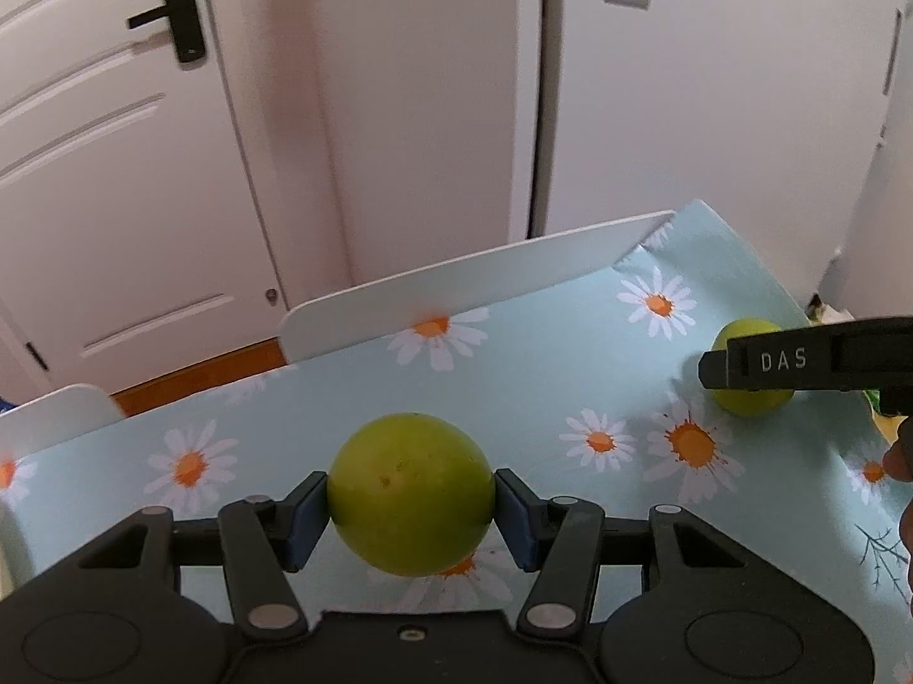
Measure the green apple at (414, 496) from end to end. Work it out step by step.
Actual size ≈ 4.9 cm
Endpoints: (343, 446), (479, 542)
Apparent size = sqrt((479 - 343)^2 + (542 - 446)^2) = 166 px
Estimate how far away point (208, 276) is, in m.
1.13
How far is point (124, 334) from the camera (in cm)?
114.0
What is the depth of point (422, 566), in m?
0.13
